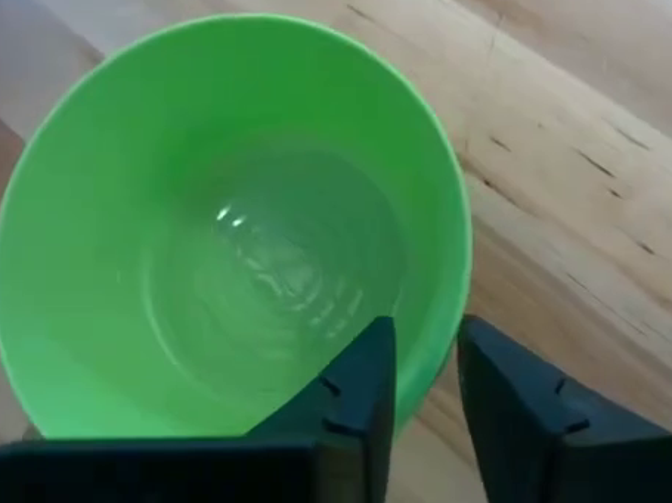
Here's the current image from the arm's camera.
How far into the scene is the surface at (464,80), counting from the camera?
~15.9 cm
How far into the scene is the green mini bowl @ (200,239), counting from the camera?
~15.2 cm
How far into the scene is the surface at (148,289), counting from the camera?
~14.8 cm
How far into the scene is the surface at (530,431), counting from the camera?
~6.3 cm
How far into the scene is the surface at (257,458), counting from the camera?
~3.5 cm
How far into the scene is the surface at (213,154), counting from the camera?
~14.7 cm
